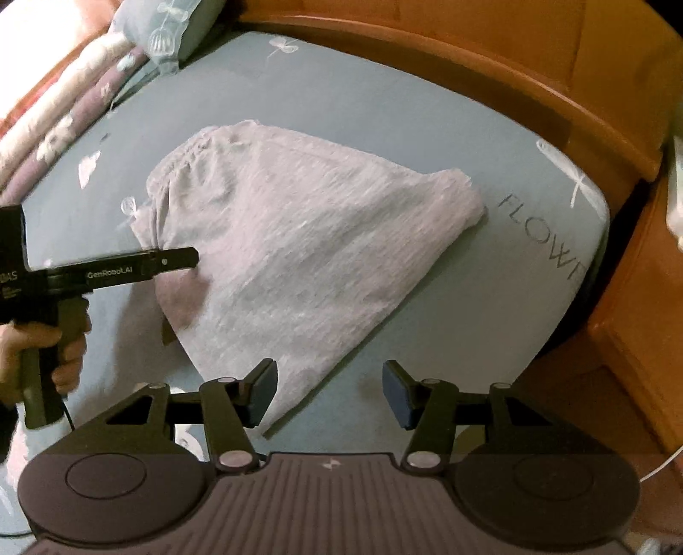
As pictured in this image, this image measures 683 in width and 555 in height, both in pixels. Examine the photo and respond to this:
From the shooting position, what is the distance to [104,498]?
0.04 meters

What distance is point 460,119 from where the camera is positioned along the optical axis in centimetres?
32.4

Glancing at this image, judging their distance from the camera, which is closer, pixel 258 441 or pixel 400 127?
pixel 258 441

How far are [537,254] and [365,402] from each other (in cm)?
19.7

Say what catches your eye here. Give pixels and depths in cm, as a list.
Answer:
- teal bed sheet [384, 107]: 35.8 cm
- grey folded garment [299, 248]: 21.9 cm

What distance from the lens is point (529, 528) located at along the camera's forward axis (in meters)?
0.03

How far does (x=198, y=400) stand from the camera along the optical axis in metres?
0.09

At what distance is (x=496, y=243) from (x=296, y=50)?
544mm

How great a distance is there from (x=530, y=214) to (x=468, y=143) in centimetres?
11.2

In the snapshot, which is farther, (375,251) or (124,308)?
(124,308)

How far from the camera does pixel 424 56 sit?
13.14 inches

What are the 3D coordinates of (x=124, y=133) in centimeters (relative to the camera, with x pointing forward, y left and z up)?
(51.4, 44.1, 34.1)

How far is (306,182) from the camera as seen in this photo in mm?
247

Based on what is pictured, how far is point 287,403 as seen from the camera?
0.22 m

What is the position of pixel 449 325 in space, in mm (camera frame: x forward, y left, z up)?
(232, -93, -26)

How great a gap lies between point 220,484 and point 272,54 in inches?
27.58

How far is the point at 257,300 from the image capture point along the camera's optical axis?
227mm

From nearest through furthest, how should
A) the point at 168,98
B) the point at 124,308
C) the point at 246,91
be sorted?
the point at 124,308 < the point at 246,91 < the point at 168,98
